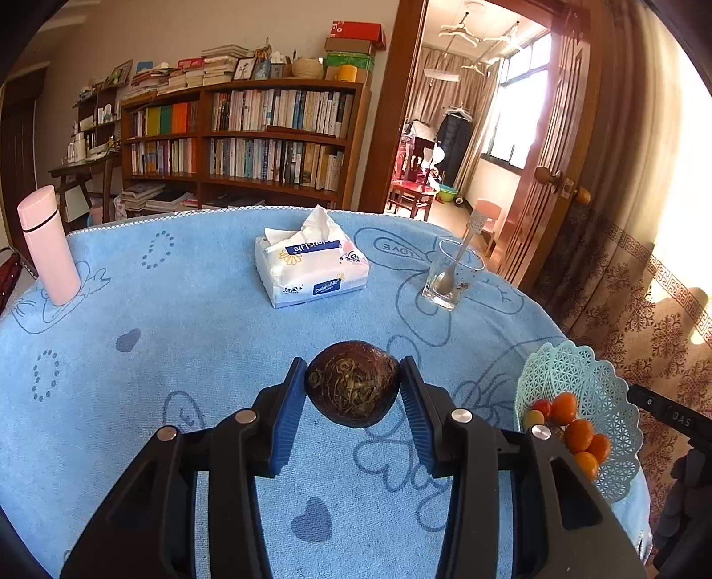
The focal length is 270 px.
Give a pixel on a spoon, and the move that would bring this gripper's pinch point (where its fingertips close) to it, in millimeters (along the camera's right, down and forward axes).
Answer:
(450, 276), offset (126, -57, 209)

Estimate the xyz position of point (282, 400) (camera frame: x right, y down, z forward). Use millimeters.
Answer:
(-23, 34, 82)

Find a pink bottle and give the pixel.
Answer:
(49, 245)

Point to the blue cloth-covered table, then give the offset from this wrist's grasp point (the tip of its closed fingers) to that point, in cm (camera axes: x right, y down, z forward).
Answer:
(178, 321), offset (-19.1, -0.4, 12.5)

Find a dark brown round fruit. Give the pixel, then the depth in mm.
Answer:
[354,383], 103 mm

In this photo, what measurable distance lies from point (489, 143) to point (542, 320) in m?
4.422

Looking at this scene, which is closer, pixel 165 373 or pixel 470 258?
pixel 165 373

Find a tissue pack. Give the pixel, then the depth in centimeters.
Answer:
(312, 267), 30.6 centimeters

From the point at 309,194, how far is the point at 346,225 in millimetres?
829

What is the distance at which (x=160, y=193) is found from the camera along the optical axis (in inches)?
56.78

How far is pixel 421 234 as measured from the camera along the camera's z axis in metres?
0.488

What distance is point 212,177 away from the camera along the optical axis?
4.065 ft

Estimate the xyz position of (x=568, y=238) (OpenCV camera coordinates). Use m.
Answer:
(0.828, -0.214, 0.800)

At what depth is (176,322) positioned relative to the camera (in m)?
0.254

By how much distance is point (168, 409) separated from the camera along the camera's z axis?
18.2 cm

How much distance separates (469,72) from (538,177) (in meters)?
4.680

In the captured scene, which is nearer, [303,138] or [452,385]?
[452,385]

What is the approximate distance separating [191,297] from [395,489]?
0.962ft

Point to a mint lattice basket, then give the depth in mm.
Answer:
(574, 370), 252 mm

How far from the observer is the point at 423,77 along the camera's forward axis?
11.551 ft

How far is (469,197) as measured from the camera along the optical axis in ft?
13.086

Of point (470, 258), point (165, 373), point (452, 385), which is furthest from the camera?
point (470, 258)

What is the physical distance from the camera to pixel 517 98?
255.4 centimetres
